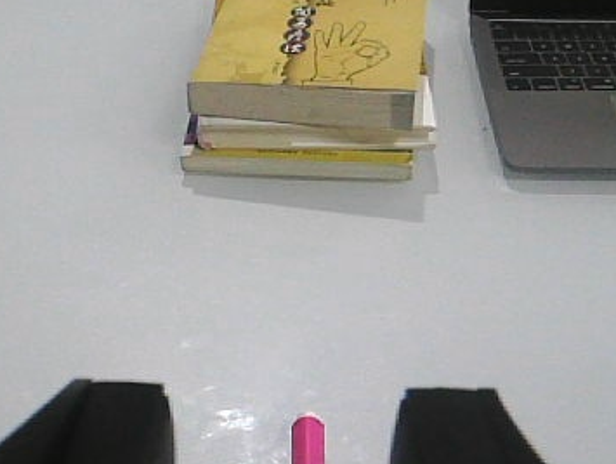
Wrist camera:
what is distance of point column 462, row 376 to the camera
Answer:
About 0.444m from the camera.
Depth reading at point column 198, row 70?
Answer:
0.547m.
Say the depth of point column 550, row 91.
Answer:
Around 0.630m.
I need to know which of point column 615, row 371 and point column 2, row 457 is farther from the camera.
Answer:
Point column 615, row 371, by depth.
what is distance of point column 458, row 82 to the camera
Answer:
0.655m, roughly.
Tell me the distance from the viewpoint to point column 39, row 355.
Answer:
Roughly 0.449m.
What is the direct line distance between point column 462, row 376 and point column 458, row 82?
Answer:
I get 0.285m.
